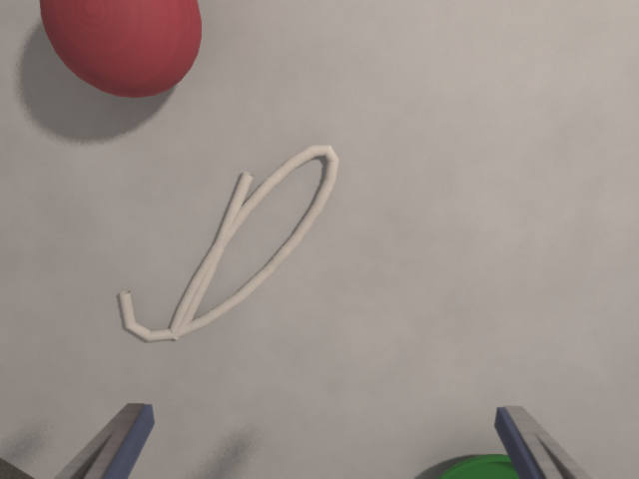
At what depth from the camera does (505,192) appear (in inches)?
8.88

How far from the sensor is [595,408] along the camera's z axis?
0.265 metres

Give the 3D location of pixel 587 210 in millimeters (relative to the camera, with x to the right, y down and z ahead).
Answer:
(134, -15, 228)

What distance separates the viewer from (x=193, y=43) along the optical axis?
174 millimetres

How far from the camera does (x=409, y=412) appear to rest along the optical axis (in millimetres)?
266

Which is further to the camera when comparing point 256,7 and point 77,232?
point 77,232

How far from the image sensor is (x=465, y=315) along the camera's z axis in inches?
9.71

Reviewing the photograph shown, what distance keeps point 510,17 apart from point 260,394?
23.0 cm

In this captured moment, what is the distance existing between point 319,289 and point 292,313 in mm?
21

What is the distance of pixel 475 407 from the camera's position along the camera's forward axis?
265mm

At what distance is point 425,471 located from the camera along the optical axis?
0.280 metres

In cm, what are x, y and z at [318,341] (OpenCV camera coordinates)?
(-0.1, 5.6, 25.2)

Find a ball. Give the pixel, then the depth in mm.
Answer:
(125, 42), 155 mm

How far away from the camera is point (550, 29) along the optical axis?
0.203 m

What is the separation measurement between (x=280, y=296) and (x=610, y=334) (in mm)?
181

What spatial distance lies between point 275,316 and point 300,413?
0.064 metres

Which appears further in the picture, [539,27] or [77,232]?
[77,232]

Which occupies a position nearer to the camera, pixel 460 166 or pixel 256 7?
pixel 256 7
